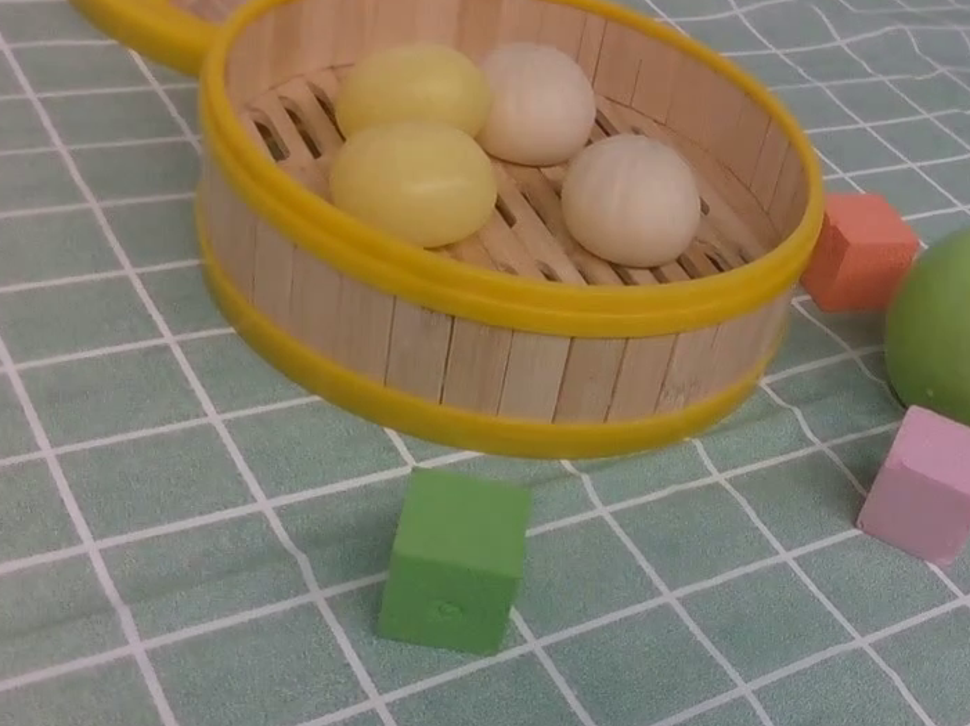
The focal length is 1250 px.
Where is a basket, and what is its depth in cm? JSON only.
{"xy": [518, 350], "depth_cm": 37.8}
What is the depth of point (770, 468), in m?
0.433
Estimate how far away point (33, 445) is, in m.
0.359
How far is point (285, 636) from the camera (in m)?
0.333
